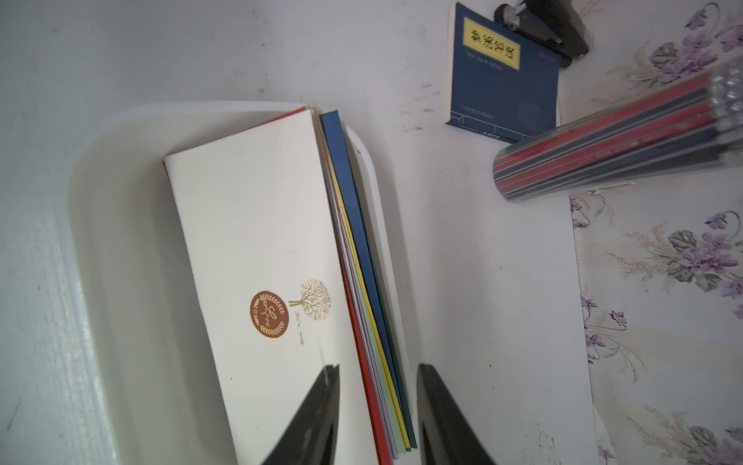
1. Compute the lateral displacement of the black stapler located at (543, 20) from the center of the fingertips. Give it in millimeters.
right: 209 millimeters
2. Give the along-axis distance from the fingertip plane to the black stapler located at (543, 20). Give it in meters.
approximately 0.340 meters
